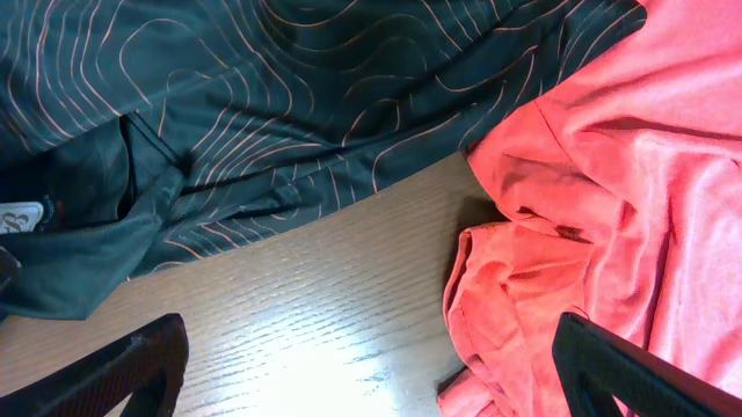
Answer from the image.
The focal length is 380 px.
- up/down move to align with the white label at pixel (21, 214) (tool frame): down by 39 mm
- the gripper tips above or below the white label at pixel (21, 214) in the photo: below
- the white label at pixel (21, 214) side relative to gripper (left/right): left
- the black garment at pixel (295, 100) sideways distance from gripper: left by 52 mm
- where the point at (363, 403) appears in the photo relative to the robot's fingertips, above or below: below
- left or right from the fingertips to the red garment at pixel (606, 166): right
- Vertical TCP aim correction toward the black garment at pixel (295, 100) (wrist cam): up
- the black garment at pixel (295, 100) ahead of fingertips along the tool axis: 196 mm
